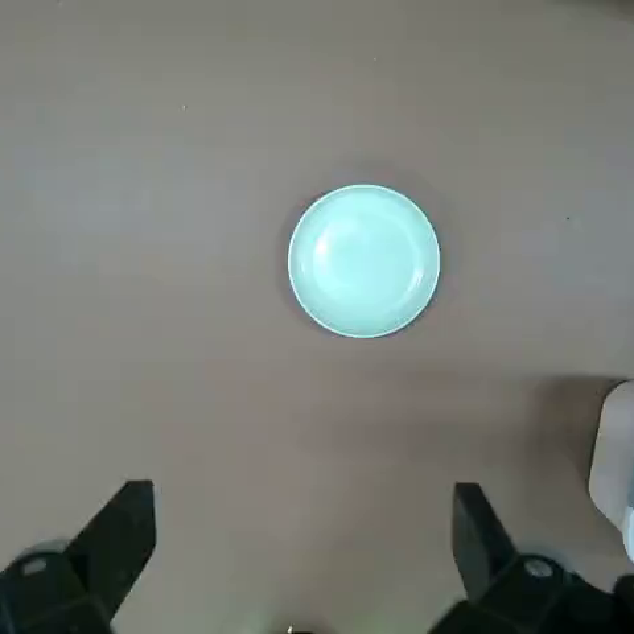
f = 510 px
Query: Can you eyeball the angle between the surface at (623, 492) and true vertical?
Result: 12 deg.
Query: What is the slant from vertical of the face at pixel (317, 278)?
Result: 80 deg.
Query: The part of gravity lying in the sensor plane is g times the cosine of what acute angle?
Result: 86 deg.
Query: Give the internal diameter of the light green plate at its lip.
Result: 178 millimetres.
